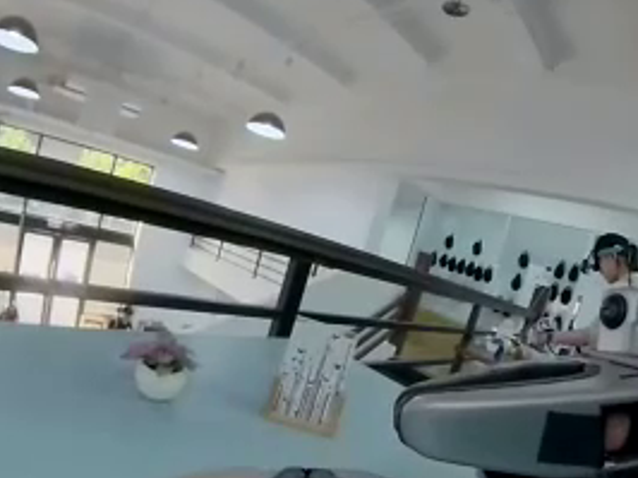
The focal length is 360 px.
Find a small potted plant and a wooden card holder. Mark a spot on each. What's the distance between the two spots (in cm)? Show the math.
Small potted plant: pixel (161, 368), depth ≈ 41.2 cm
Wooden card holder: pixel (308, 383), depth ≈ 48.6 cm
Difference across the image ≈ 17.9 cm
Depth difference = 48.6 - 41.2 = 7.4 cm
Distance = sqrt(difference across the image^2 + depth difference^2) = sqrt(17.9^2 + 7.4^2) = 19.4 cm
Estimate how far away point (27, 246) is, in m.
5.166
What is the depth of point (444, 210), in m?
5.594
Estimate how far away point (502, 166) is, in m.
3.452
